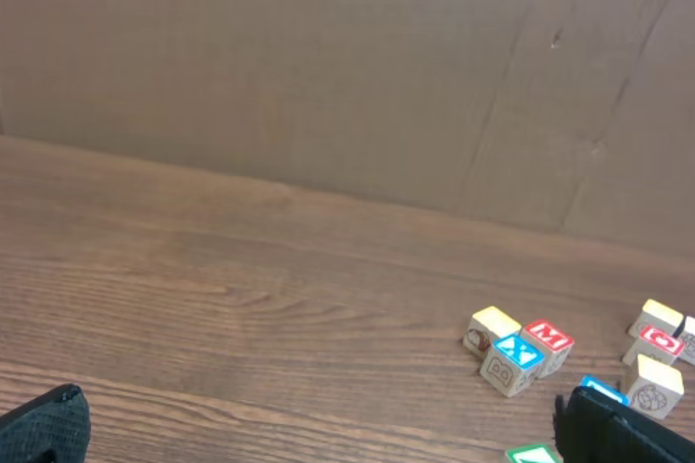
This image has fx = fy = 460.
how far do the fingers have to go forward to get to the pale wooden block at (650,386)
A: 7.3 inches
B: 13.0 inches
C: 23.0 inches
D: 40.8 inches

A: 7.3 inches

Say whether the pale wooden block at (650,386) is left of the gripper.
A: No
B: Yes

A: No

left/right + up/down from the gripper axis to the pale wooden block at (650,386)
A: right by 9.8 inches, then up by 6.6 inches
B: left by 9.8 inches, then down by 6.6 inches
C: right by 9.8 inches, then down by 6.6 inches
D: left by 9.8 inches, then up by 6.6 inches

C: right by 9.8 inches, then down by 6.6 inches

